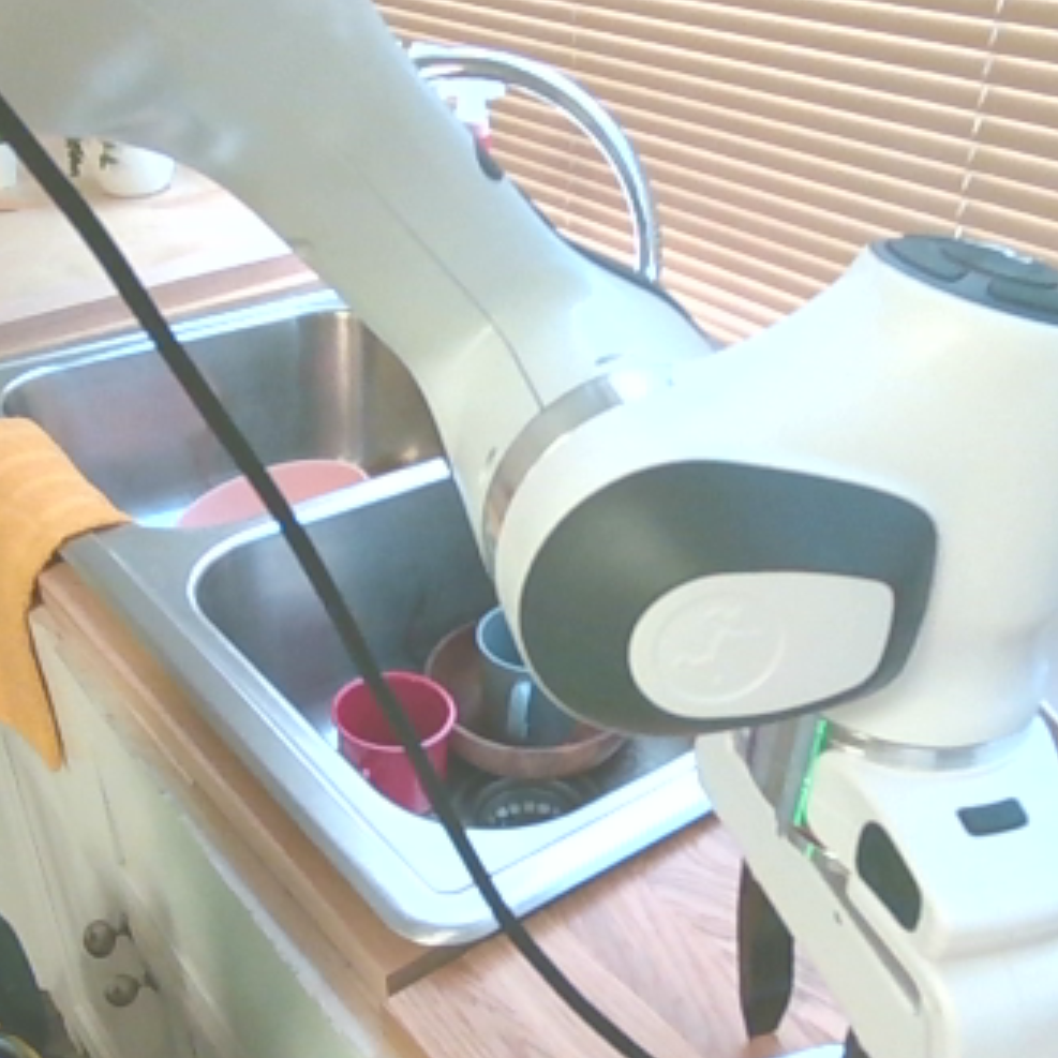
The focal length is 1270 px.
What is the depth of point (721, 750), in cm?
51.3
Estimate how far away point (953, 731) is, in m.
0.367
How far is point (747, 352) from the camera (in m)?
0.328
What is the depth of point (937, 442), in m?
0.317
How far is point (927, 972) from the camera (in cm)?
36.6
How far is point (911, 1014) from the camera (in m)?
0.394
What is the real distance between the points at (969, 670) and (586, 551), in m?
0.126
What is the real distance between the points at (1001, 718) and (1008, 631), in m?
0.032
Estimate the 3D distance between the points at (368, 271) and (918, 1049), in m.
0.290
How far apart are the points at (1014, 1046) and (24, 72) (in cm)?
35.2
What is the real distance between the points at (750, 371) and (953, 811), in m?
0.145
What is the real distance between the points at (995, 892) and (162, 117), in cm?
29.3
